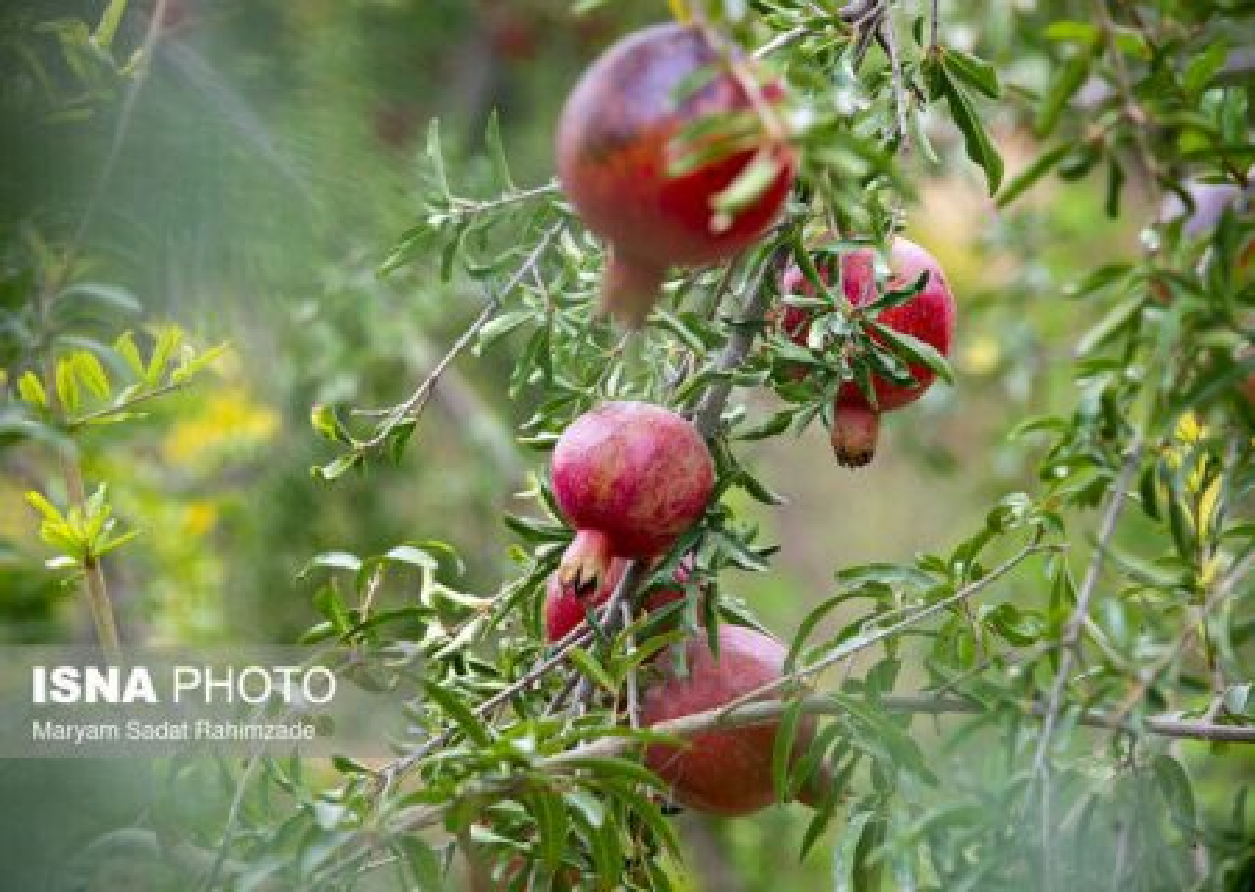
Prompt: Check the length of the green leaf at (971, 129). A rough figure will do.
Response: I'd say 0.06 meters.

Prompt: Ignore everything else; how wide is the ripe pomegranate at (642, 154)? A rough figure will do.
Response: 0.08 meters wide.

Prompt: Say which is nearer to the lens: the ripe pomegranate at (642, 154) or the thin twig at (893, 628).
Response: That would be the ripe pomegranate.

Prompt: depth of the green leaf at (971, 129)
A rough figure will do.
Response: Roughly 1.07 meters from the viewpoint.

